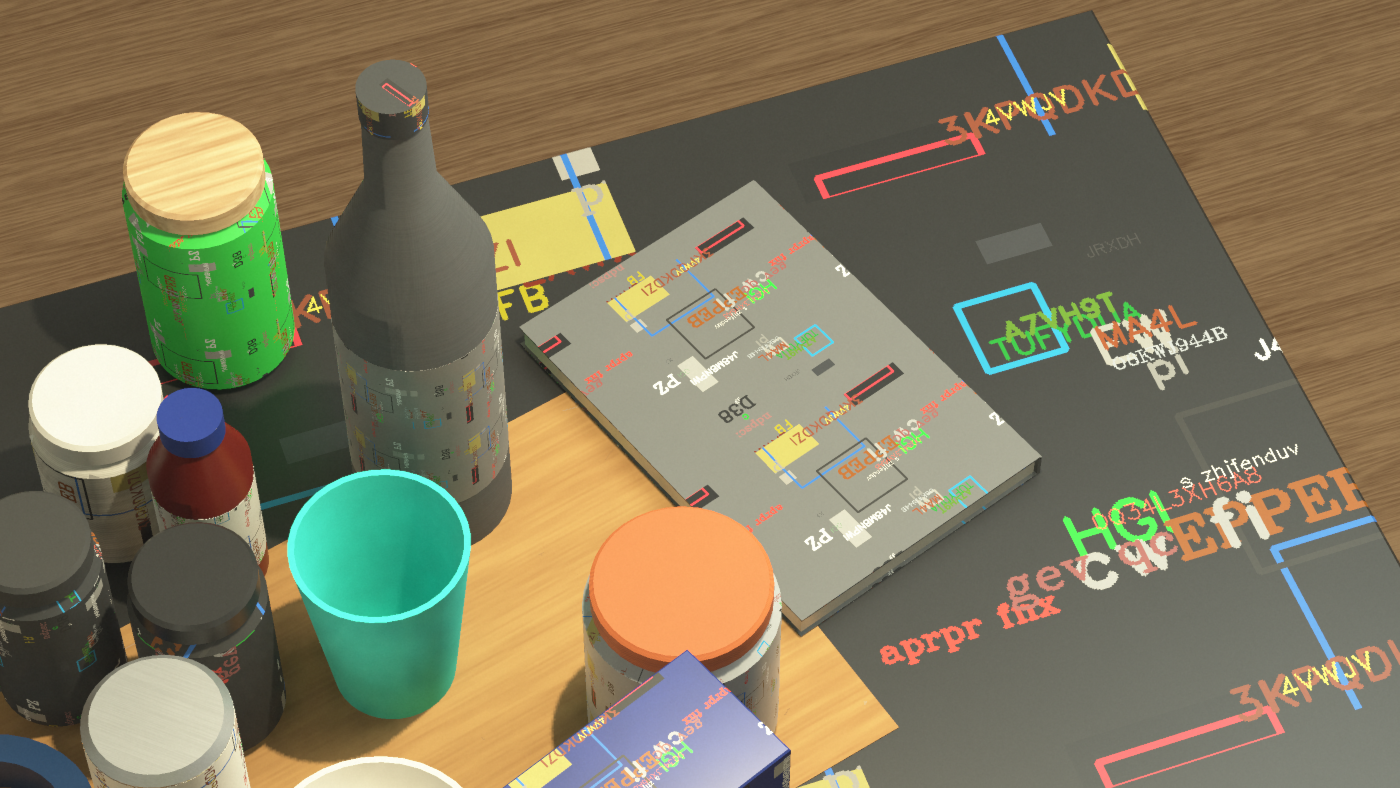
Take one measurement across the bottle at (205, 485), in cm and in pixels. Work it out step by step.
Real span: about 4.7 cm
Endpoints: (152, 495), (254, 477)
Apparent span = sqrt((254 - 152)^2 + (495 - 477)^2) = 104 px
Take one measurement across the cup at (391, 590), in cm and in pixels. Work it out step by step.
Real span: about 7.5 cm
Endpoints: (312, 622), (468, 560)
Apparent span = sqrt((468 - 312)^2 + (622 - 560)^2) = 168 px
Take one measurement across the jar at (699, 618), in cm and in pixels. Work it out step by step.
Real span: about 8.8 cm
Endpoints: (582, 614), (780, 621)
Apparent span = sqrt((780 - 582)^2 + (621 - 614)^2) = 198 px
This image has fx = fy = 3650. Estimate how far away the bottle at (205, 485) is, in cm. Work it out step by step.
Depth = focal length * real span / apparent span = 3650 * 4.7 / 104 = 165.0 cm
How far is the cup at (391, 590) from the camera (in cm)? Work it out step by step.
Depth = focal length * real span / apparent span = 3650 * 7.5 / 168 = 162.9 cm
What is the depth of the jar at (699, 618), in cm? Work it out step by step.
Depth = focal length * real span / apparent span = 3650 * 8.8 / 198 = 162.2 cm
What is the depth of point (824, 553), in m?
1.738
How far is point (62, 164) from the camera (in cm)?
281.1
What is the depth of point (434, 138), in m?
2.826
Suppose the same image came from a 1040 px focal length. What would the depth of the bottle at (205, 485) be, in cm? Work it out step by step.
Depth = focal length * real span / apparent span = 1040 * 4.7 / 104 = 47.0 cm
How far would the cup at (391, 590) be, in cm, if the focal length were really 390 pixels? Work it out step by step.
Depth = focal length * real span / apparent span = 390 * 7.5 / 168 = 17.4 cm
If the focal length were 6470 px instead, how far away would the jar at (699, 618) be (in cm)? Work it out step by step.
Depth = focal length * real span / apparent span = 6470 * 8.8 / 198 = 287.6 cm
